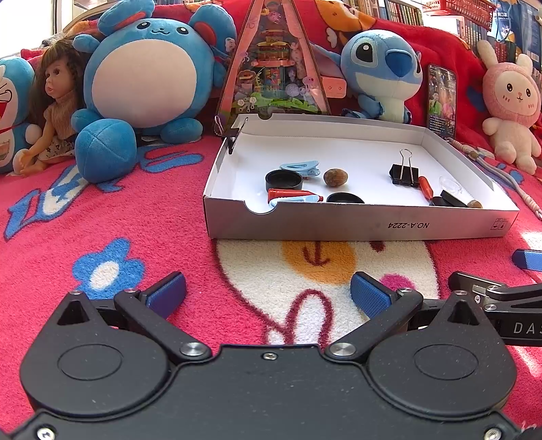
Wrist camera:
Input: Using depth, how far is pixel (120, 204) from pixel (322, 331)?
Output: 20.0 centimeters.
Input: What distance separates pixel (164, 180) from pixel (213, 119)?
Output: 15.7 centimeters.
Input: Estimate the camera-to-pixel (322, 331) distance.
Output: 12.3 centimeters.
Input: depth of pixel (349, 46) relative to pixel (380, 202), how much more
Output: 8.9 centimeters.
